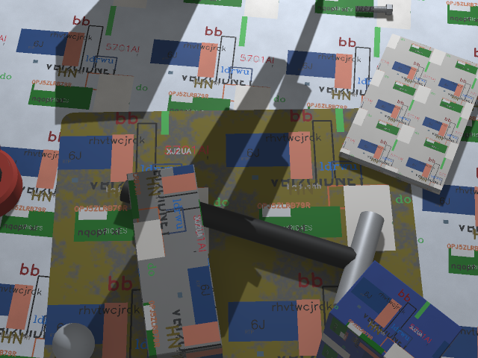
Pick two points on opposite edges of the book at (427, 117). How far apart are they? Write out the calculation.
Actual size ~ 12.1 cm
Opposite edges: (365, 93), (463, 131)
Size in the image = sqrt((463 - 365)**2 + (131 - 93)**2) = 105 px
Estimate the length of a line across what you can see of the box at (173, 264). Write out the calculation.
Actual size ~ 5.8 cm
Opposite edges: (138, 270), (209, 260)
Size in the image = sqrt((209 - 138)**2 + (270 - 260)**2) = 72 px
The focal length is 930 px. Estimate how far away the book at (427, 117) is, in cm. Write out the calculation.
Distance = focal length * actual size / size in the image = 930 * 12.1 / 105 = 107.2 cm
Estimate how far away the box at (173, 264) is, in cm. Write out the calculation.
Distance = focal length * actual size / size in the image = 930 * 5.8 / 72 = 74.9 cm
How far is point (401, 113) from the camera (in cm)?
107.0
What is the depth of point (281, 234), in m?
0.989
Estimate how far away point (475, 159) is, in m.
1.058
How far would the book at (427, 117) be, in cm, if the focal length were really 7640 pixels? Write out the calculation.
Distance = focal length * actual size / size in the image = 7640 * 12.1 / 105 = 880.4 cm
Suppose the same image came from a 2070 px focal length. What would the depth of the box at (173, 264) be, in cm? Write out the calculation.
Distance = focal length * actual size / size in the image = 2070 * 5.8 / 72 = 166.8 cm
